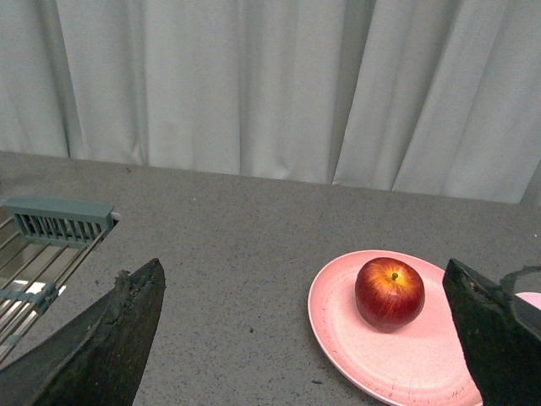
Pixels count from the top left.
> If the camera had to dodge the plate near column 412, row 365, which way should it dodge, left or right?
left
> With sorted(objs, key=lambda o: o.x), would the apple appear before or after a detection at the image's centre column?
after
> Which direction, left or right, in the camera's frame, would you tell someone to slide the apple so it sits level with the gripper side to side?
left
